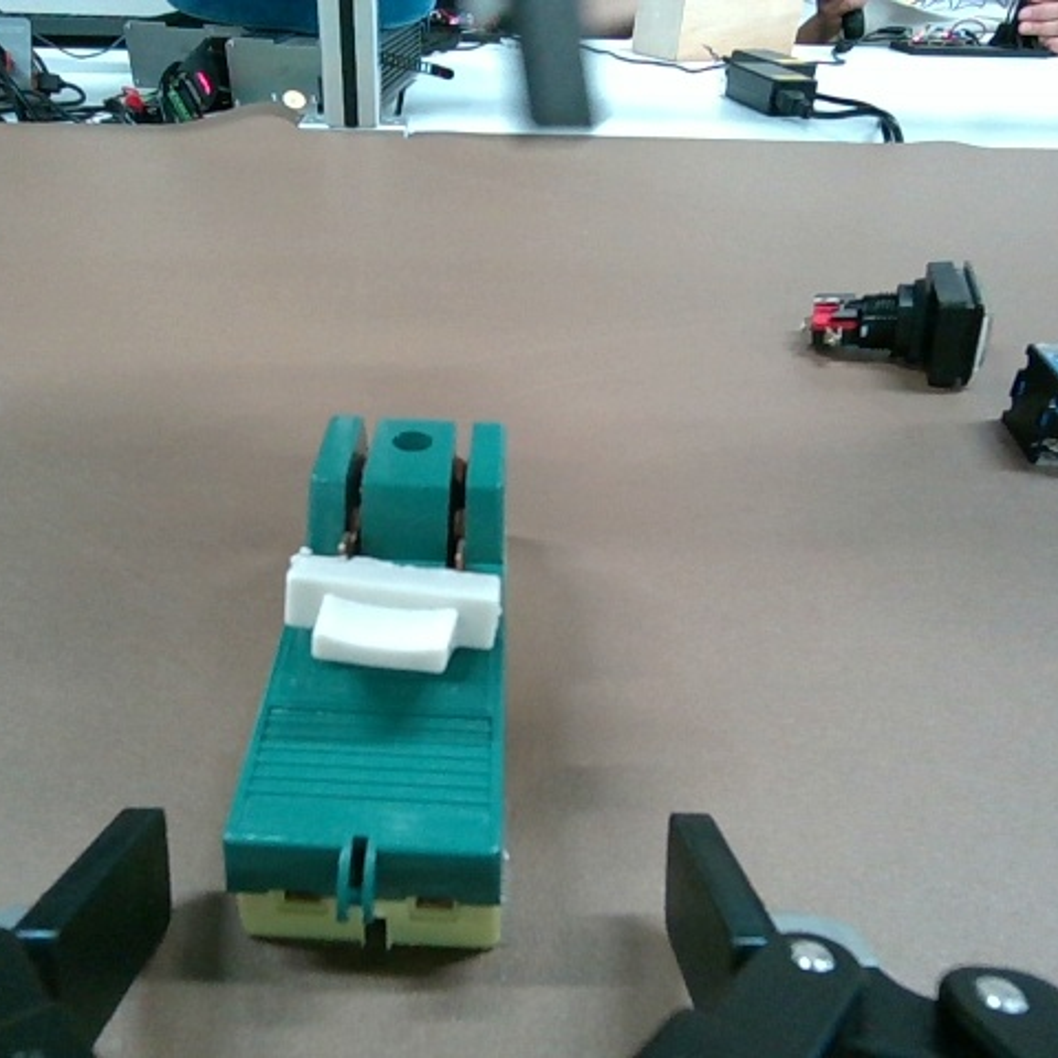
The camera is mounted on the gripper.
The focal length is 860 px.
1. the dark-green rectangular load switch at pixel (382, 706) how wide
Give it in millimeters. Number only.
43
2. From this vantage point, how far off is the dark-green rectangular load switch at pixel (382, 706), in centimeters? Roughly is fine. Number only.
15
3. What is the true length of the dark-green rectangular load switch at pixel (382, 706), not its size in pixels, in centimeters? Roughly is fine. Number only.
11
